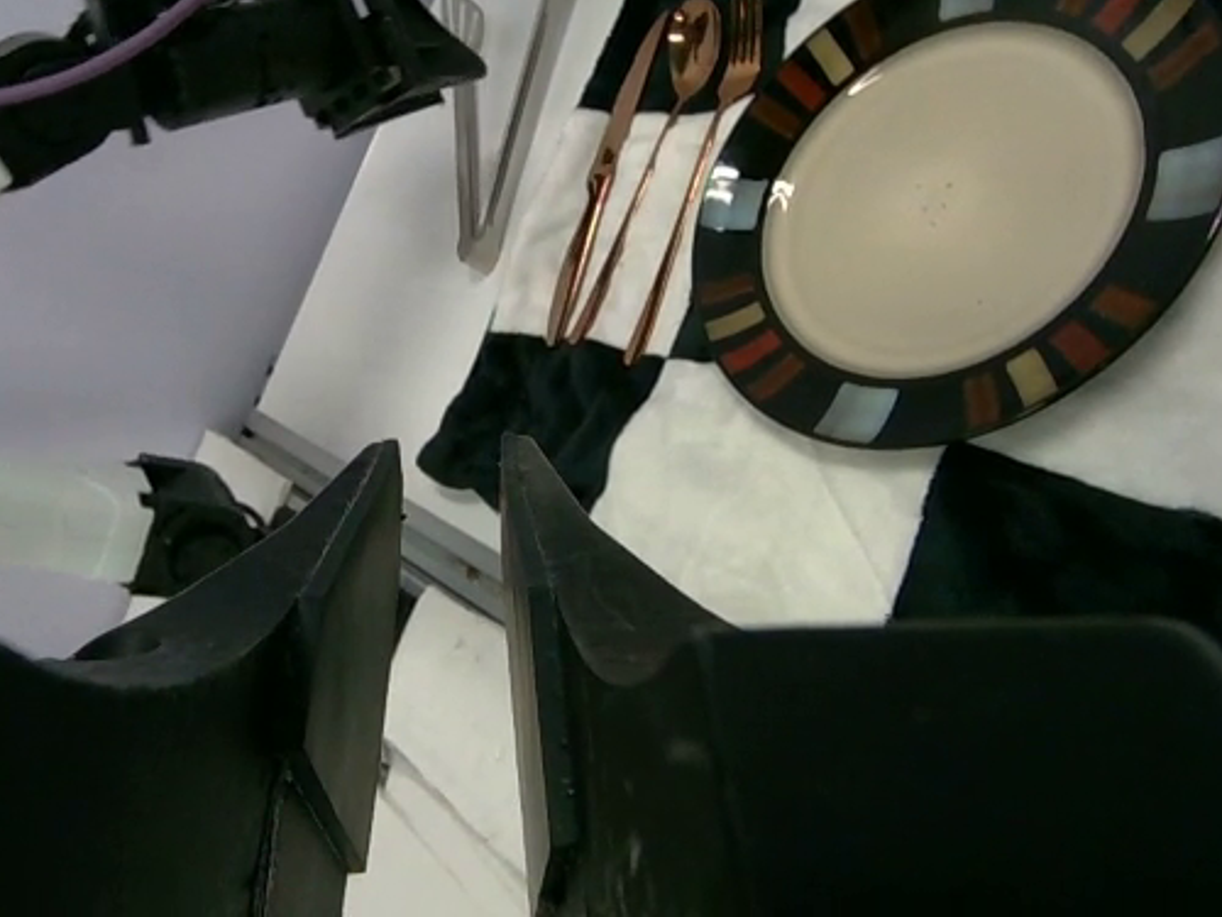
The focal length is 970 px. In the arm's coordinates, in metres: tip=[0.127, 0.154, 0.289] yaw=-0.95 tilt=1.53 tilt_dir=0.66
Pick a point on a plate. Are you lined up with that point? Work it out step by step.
Plate: pixel (976, 184)
Spot straight below the gripper: (1099, 739)
Gap right in the image ≈ 0.032 m (as if seen from straight overhead; perspective puts the point's pixel left of the landing spot)
Gap up in the image ≈ 0.205 m
Image right, in the arm's axes = (cos(yaw), sin(yaw)) = (cos(-0.95), sin(-0.95)) = (0.582, -0.813)
Image up, in the arm's axes = (-sin(yaw), cos(yaw)) = (0.813, 0.582)
Move = gap right × image right + gap up × image up = 0.032 × (0.582, -0.813) + 0.205 × (0.813, 0.582) = (0.185, 0.093) m
Target = tip + move = (0.127, 0.154) + (0.185, 0.093) = (0.312, 0.247) m
Length of the move = √(0.185² + 0.093²) = 0.207 m
Lined up (within 0.02 m)? 0.207 ≥ 0.02, so no
